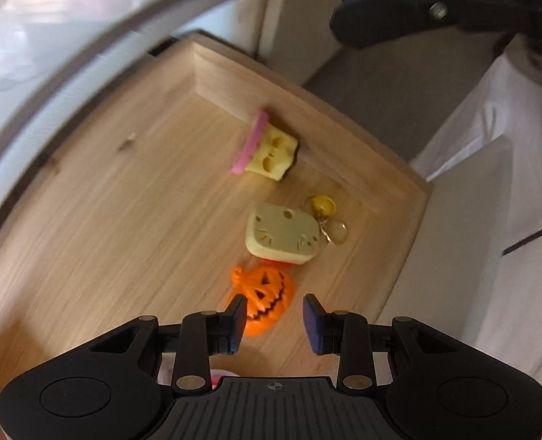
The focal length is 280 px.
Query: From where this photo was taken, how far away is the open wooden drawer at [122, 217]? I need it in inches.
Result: 7.9 inches
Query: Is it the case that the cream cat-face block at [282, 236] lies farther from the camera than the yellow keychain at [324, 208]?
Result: no
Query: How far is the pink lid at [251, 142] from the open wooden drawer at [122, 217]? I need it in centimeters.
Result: 11.8 centimeters
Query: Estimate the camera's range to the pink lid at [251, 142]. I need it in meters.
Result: 0.201 meters
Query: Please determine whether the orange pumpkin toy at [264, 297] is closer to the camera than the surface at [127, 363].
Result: no
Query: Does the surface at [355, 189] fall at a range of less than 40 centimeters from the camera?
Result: yes
